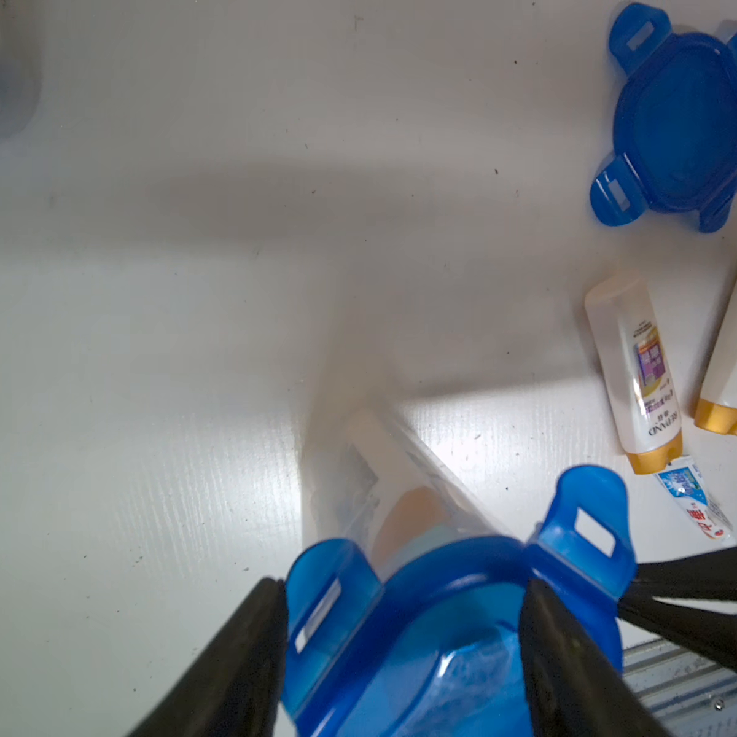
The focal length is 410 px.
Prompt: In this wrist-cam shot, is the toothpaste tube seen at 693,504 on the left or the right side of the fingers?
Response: right

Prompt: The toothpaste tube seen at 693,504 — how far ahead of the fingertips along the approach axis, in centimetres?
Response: 15.5

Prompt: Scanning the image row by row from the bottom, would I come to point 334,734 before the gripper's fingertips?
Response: yes

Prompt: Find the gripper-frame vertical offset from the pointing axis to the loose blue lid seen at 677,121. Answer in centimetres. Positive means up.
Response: 9.9

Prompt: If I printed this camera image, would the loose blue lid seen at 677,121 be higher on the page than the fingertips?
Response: yes

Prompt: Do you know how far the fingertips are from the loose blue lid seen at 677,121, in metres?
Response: 0.269

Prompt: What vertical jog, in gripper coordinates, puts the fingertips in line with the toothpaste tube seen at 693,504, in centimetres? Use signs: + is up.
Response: -12.3

